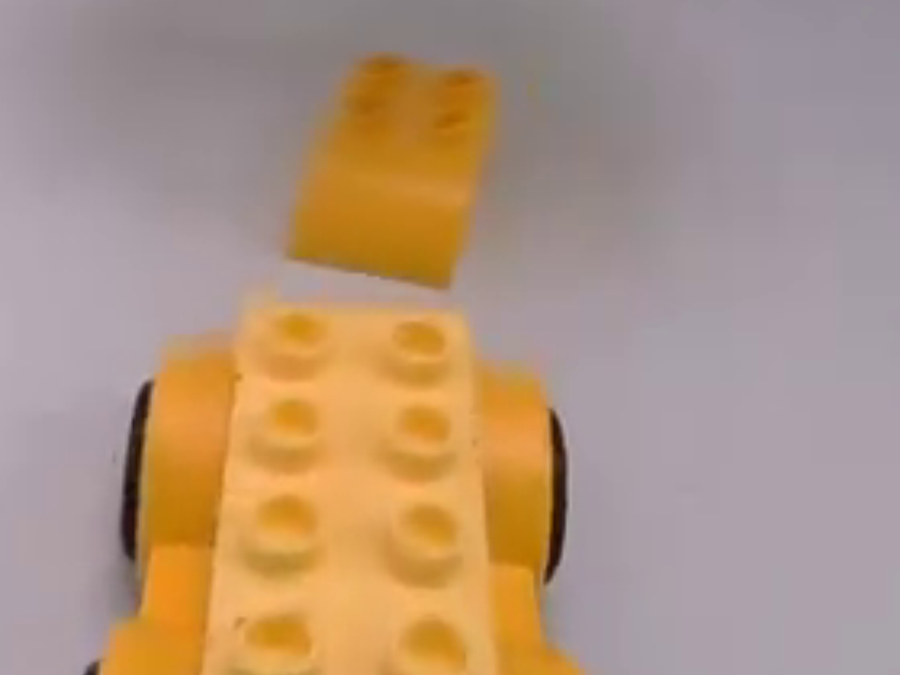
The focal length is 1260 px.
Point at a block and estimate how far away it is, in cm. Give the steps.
Position in the image: (396, 162)
Edges: (314, 147), (476, 187)
Apparent size = √((476 − 314)² + (187 − 147)²) = 167 px
True size ≈ 3.3 cm
Distance = focal length × true size / apparent size = 1260 × 3.3 / 167 = 24.9 cm
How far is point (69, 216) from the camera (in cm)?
25.4
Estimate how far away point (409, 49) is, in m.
0.318
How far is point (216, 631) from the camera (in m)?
0.136
